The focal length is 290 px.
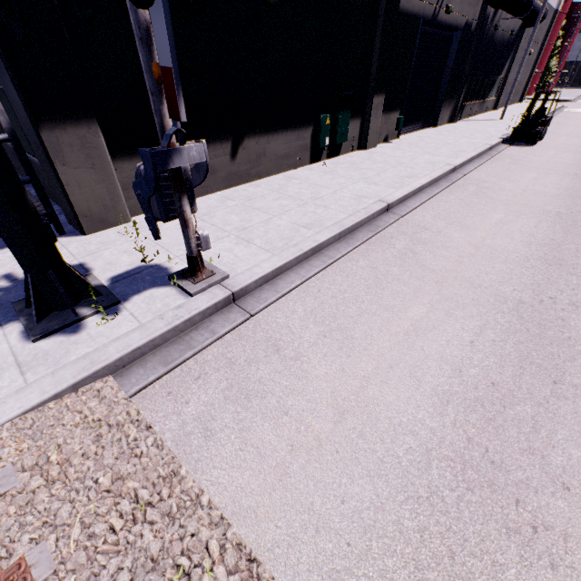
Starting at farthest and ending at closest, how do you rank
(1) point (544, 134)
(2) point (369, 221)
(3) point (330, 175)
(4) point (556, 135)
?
(4) point (556, 135) > (1) point (544, 134) > (3) point (330, 175) > (2) point (369, 221)

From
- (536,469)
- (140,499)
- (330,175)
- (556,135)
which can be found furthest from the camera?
(556,135)

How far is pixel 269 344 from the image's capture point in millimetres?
3914

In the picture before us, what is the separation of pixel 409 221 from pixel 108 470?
23.7 feet

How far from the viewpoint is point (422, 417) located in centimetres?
309

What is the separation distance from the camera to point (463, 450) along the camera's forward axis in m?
2.82

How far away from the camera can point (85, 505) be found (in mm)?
2303

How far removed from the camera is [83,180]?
552cm

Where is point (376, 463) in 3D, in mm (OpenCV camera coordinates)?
(805, 1622, 2725)

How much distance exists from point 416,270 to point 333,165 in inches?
258

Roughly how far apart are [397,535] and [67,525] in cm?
253

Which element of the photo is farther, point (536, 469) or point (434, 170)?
point (434, 170)

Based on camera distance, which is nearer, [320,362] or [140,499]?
[140,499]

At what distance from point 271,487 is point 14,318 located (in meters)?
4.07

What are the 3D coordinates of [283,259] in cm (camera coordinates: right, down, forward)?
(-12, -55, 514)

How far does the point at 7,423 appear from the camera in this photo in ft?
9.12

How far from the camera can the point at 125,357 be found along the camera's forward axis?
11.4ft

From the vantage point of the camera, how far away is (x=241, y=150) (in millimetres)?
8102

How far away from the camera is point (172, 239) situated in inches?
229

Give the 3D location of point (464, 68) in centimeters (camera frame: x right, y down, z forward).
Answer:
(1034, -1320, 1728)

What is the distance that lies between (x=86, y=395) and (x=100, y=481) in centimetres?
102

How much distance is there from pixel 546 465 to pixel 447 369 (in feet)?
3.90

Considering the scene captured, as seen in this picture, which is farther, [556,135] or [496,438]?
[556,135]
